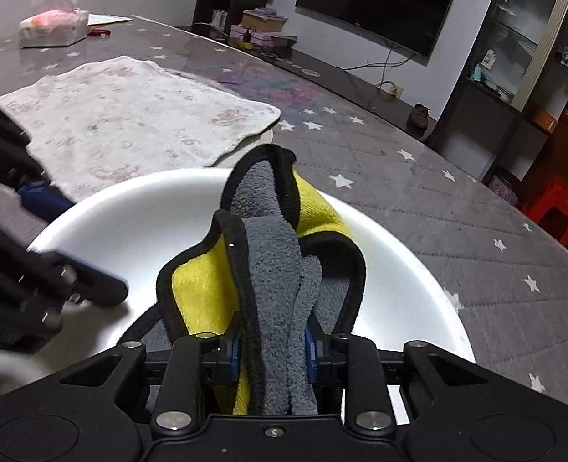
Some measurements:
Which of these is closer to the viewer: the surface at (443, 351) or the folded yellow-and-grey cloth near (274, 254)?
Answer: The surface at (443, 351).
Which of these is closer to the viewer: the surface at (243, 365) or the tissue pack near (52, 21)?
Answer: The surface at (243, 365).
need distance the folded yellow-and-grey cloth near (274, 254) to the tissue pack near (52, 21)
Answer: 62.1 centimetres.
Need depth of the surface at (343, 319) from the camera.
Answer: 14.5 centimetres.
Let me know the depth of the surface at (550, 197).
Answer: 142.8 centimetres.
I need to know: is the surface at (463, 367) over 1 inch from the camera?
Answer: Yes.
